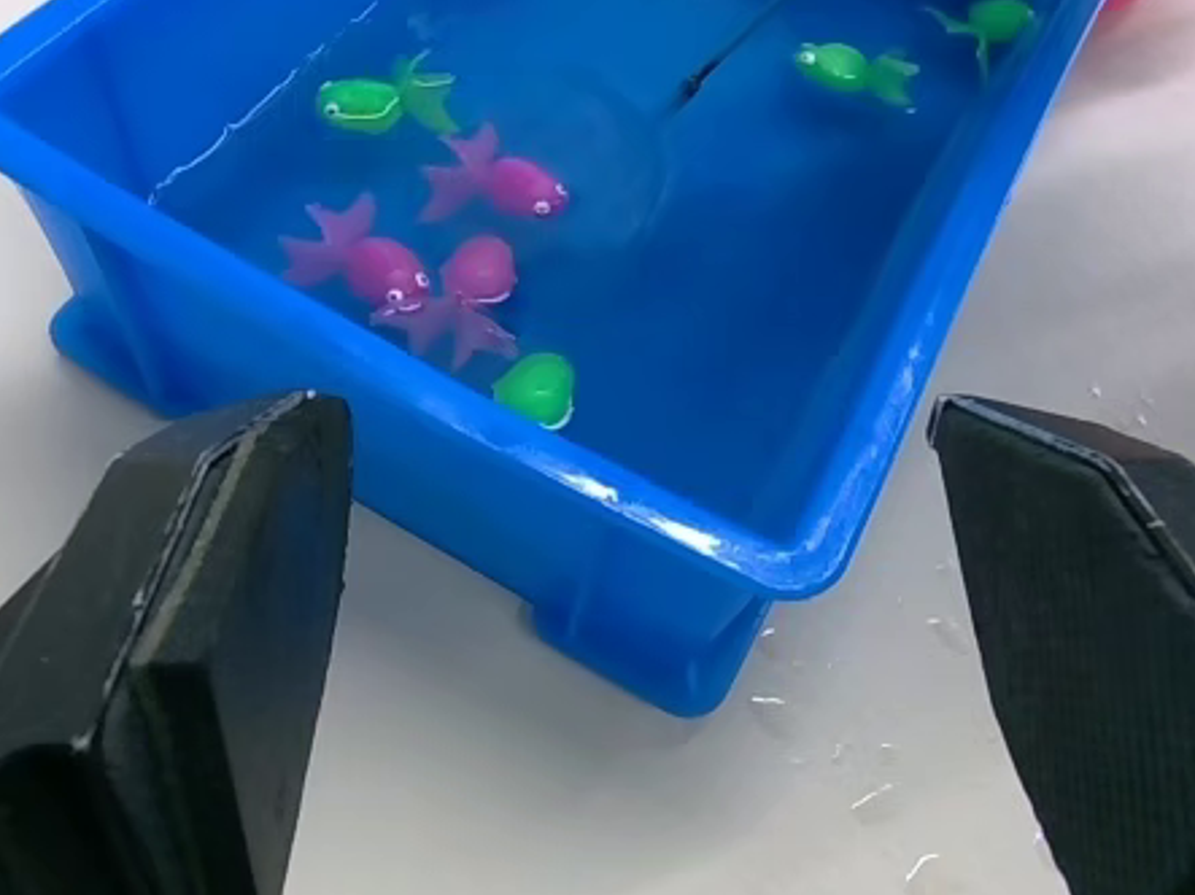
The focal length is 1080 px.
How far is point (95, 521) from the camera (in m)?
0.068
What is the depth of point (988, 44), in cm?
34.9
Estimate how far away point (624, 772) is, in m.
0.239
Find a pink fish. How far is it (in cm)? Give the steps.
Position in the image: (516, 187)
Endpoints: (423, 173), (542, 170)
Apparent span = √((542 − 423)² + (173 − 170)²) = 119 px
Real span ≈ 3.2 cm
Depth = focal length × real span ÷ apparent span = 1080 × 3.2 ÷ 119 = 29.0 cm
